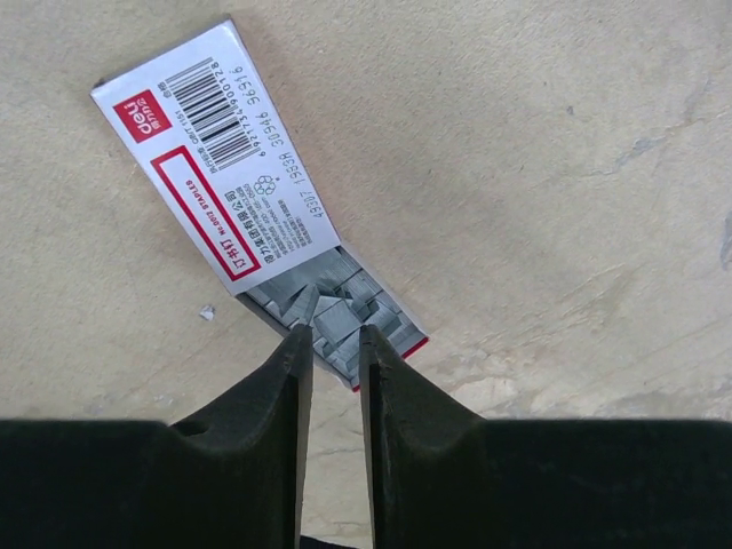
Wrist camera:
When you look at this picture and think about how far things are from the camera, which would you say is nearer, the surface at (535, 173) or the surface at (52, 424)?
Measured from the camera, the closer of the surface at (535, 173) and the surface at (52, 424) is the surface at (52, 424).

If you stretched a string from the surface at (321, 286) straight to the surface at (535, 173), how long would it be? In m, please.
Taking depth into account, the surface at (321, 286) and the surface at (535, 173) are 0.085 metres apart.

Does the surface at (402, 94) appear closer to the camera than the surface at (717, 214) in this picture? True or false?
True.

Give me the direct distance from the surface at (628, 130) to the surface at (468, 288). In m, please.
Between the surface at (628, 130) and the surface at (468, 288), the distance is 0.078 metres.

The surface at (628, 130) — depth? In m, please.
Looking through the camera, the surface at (628, 130) is about 0.178 metres away.

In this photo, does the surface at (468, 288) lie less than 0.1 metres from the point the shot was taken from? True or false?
False.

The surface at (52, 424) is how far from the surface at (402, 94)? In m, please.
The 3D distance between the surface at (402, 94) and the surface at (52, 424) comes to 0.136 metres.

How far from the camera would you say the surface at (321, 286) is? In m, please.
The estimated depth of the surface at (321, 286) from the camera is 0.162 metres.

